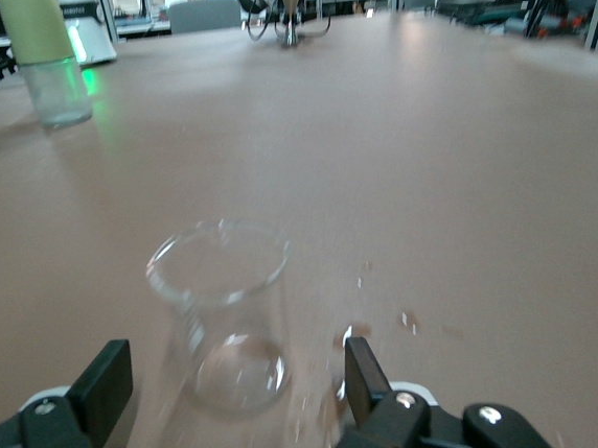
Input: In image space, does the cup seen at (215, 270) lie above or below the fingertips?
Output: Above
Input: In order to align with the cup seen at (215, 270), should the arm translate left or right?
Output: Left
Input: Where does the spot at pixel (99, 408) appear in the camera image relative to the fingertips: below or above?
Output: Below
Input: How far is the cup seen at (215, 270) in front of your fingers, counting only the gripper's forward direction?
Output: ~7.3 centimeters
